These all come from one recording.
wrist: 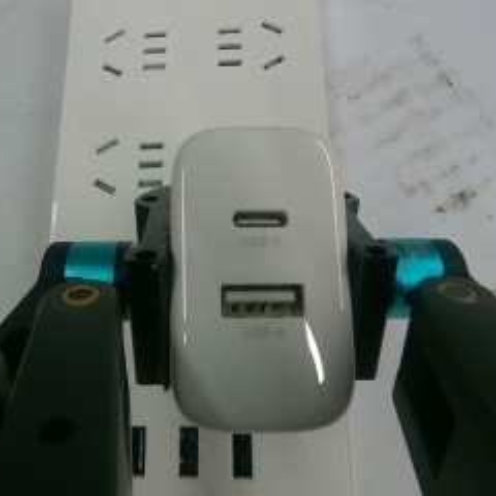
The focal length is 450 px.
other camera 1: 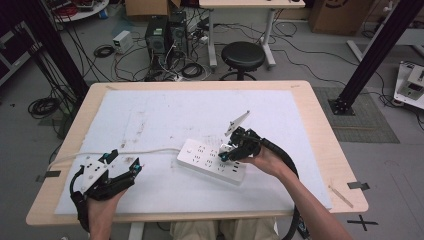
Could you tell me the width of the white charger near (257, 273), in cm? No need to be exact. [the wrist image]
3
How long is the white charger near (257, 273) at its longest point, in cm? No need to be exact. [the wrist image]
6
